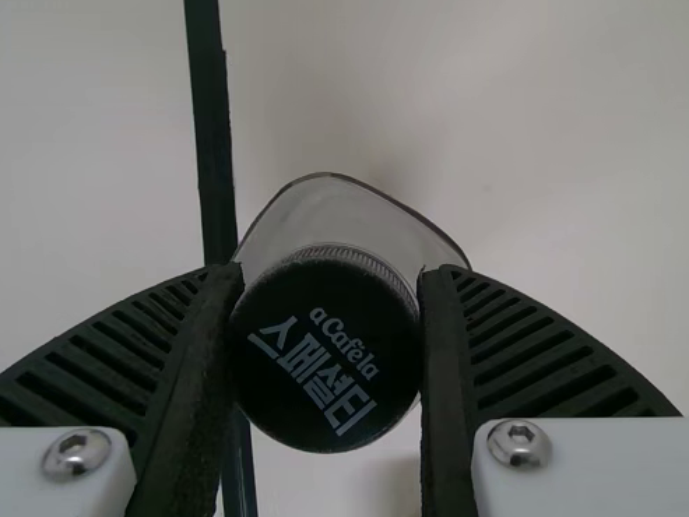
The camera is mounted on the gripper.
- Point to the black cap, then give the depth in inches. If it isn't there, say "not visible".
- (324, 362), 4.0 inches
